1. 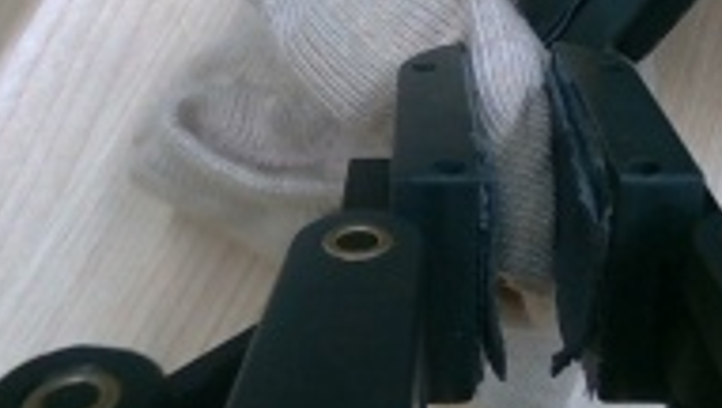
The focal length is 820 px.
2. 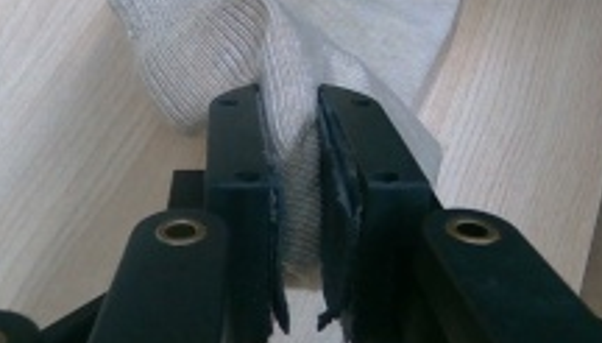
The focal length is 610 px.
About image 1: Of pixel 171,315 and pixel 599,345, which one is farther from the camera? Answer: Pixel 171,315
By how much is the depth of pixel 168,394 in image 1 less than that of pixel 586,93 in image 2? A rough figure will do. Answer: 5 inches
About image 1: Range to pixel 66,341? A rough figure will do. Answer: 6 inches
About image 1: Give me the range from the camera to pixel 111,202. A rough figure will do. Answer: 6 inches
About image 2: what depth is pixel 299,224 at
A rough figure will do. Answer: 4 inches
